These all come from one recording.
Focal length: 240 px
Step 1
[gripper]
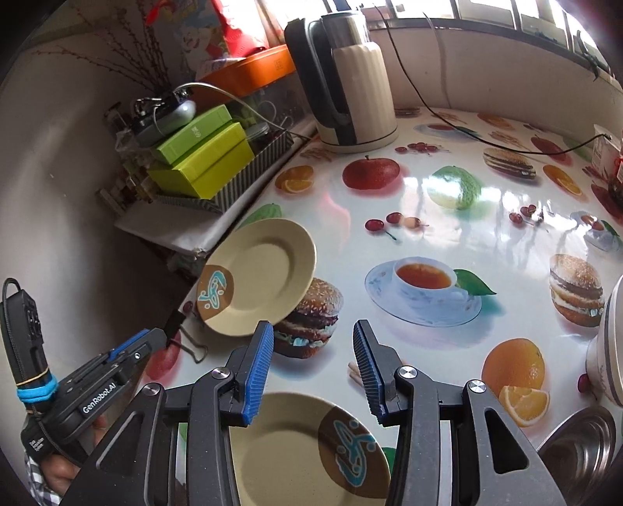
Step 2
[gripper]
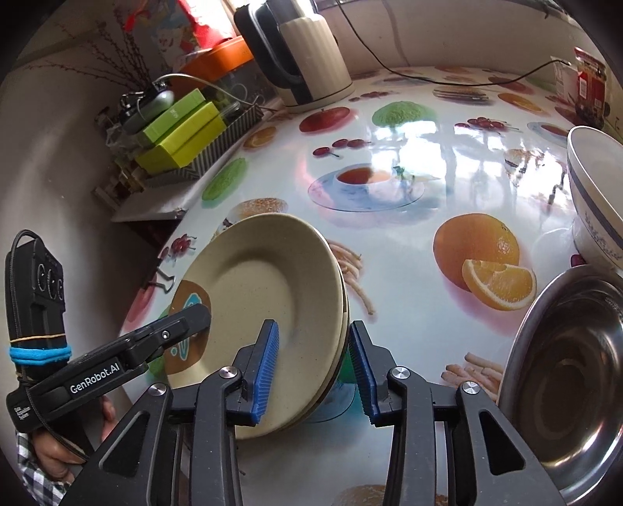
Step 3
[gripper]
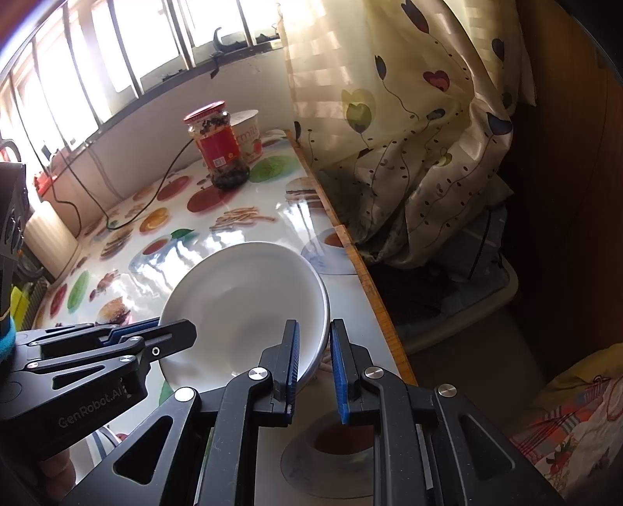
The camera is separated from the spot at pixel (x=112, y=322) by 221 millimeters.
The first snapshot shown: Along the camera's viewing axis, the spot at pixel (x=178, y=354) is 238 millimeters out.
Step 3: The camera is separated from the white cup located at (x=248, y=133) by 355 millimeters.
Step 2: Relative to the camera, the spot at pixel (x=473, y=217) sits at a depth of 142 millimeters.
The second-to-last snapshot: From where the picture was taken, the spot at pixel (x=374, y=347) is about 93 millimeters away.
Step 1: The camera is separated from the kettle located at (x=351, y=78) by 256 millimeters.
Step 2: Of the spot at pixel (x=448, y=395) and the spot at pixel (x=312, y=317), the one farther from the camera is the spot at pixel (x=312, y=317).
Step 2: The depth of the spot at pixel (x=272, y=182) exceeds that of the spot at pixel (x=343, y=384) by 142 millimeters.
